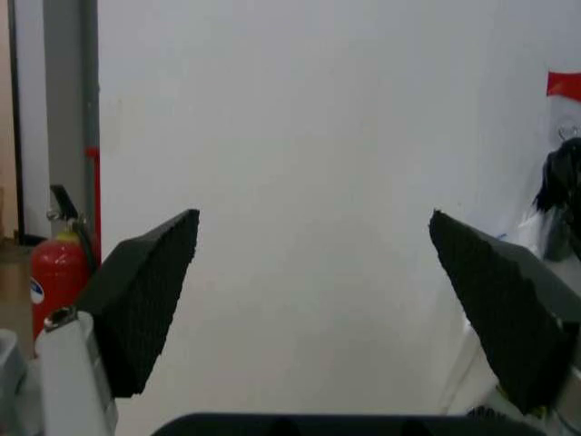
A string stretched from the spot at pixel (136, 17) to the spot at pixel (35, 96) would measure 97in.
Seen from the camera, the spot at pixel (35, 96) lies at a depth of 89in.
The camera sees the spot at pixel (136, 17) at a depth of 21in.
The depth of the spot at pixel (314, 227) is 20in.
